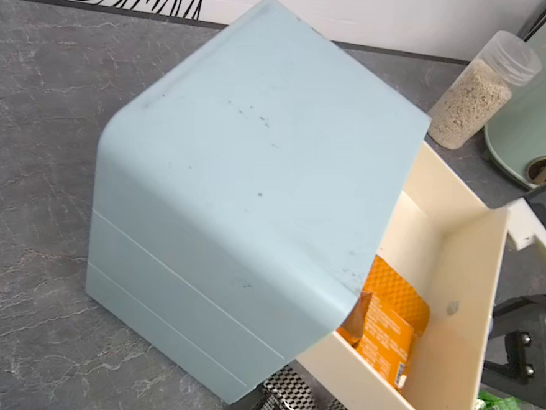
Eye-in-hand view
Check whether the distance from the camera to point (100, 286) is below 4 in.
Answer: no
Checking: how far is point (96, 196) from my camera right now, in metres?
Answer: ~0.202 m
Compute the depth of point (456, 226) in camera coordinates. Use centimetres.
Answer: ~32.4 cm
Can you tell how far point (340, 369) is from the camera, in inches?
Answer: ~7.9 in
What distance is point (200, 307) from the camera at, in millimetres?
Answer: ~221 mm
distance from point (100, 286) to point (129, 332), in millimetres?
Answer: ~46 mm
